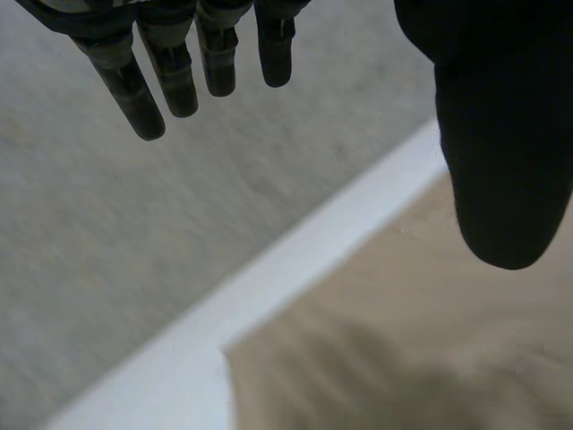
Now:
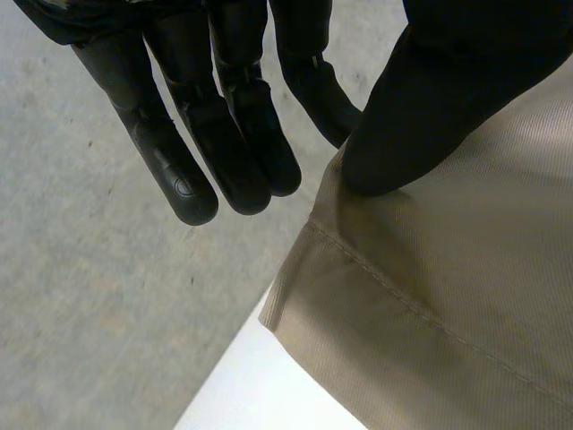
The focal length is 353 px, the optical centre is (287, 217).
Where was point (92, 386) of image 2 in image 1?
[61, 369]
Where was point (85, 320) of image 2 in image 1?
[68, 310]
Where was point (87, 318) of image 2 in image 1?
[70, 309]
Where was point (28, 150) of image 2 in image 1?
[51, 159]
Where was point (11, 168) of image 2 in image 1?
[34, 171]
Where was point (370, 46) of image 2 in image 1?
[357, 120]
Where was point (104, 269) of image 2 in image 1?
[94, 269]
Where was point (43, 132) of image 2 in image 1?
[68, 145]
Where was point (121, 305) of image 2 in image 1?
[102, 302]
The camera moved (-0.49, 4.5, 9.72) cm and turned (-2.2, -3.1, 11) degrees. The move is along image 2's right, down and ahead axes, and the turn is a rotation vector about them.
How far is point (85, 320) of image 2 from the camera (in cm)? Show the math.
In image 1: (68, 310)
Lens distortion: small
Without the rotation = (68, 310) rotated by (2.2, 3.1, -11) degrees = (115, 330)
Disparity in x = 115 - 85 = 30 px
Pixels from centre = 115 - 287 = -172 px
Depth = (focal length * move right - pixels from centre * move ahead) / disparity = (353 * (-0.49) - (-172) * 9.72) / 30 = (-172.97 - (-1671.84)) / 30 = 1498.87 / 30 = 50.0 cm
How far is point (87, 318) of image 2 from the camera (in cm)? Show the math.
In image 1: (70, 309)
Lens distortion: small
Without the rotation = (70, 309) rotated by (2.2, 3.1, -11) degrees = (117, 328)
Disparity in x = 117 - 87 = 30 px
Pixels from centre = 117 - 287 = -170 px
Depth = (focal length * move right - pixels from centre * move ahead) / disparity = (353 * (-0.49) - (-170) * 9.72) / 30 = (-172.97 - (-1652.4)) / 30 = 1479.43 / 30 = 49.3 cm
